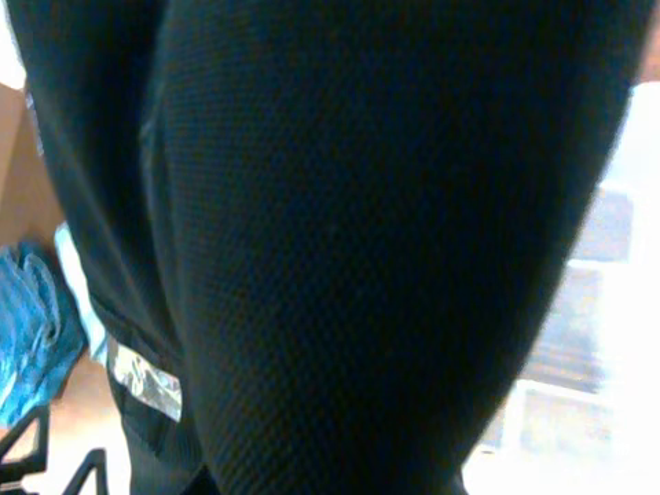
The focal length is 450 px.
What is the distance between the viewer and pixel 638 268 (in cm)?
37.0

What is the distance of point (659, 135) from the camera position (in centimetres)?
38.3

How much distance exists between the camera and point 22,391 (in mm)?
626

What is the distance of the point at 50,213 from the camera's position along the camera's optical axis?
0.713 m

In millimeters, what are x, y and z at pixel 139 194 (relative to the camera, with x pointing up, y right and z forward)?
(11, -39, 88)

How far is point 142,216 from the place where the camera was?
0.293 feet

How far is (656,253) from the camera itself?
367 millimetres

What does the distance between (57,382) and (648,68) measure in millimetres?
803

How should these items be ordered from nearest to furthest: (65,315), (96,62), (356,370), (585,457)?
(356,370) → (96,62) → (585,457) → (65,315)

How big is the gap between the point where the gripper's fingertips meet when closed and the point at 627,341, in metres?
0.362

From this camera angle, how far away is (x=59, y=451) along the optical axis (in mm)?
621

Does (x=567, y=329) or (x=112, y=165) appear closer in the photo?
(x=112, y=165)

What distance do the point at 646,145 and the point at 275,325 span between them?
430mm

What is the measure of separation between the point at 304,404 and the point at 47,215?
0.814 m

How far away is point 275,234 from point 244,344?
0.016m

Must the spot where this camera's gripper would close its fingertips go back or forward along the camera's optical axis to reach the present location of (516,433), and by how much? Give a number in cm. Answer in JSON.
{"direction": "forward", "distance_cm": 28.8}

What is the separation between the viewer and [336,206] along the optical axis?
2.33 inches

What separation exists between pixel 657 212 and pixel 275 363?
1.353 ft

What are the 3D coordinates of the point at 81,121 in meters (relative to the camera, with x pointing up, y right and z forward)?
(0.025, -0.050, 0.085)

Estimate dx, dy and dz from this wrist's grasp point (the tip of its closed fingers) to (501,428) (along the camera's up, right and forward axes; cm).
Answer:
(-11.8, 15.2, 29.3)

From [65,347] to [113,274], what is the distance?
64.1cm

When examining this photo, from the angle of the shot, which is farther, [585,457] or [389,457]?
[585,457]

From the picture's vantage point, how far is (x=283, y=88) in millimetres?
60

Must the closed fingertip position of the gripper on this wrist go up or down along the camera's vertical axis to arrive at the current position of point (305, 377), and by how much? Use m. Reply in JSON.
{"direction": "up", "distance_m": 0.017}

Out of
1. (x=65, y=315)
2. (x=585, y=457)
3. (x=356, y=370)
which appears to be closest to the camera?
(x=356, y=370)

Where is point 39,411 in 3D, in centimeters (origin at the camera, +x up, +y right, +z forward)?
(-16.7, -29.5, 42.8)

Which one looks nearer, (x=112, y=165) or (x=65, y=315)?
(x=112, y=165)
